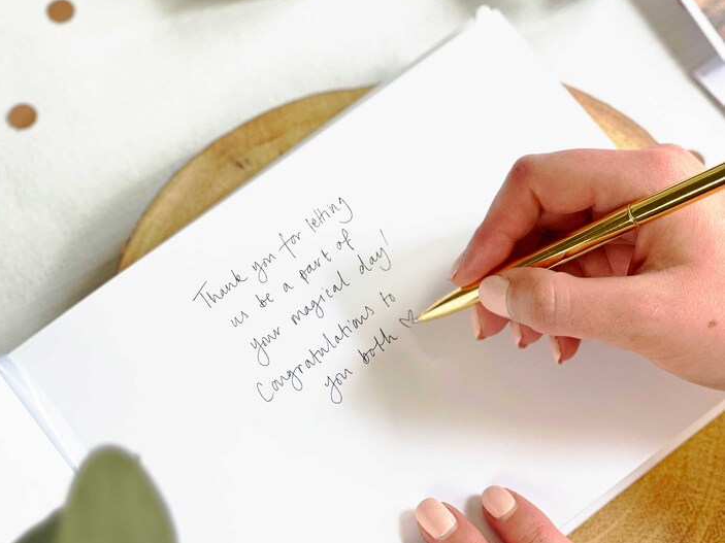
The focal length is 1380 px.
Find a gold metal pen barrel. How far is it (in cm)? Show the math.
Pixel: (542, 259)
Edges: (419, 319), (632, 215)
Apparent span = √((632 − 419)² + (319 − 215)²) = 237 px
Actual span ≈ 7.7 cm
Depth = focal length × actual span / apparent span = 1380 × 7.7 / 237 = 44.8 cm
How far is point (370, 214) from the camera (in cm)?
47.2
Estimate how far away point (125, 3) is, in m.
0.523
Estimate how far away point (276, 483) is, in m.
0.446
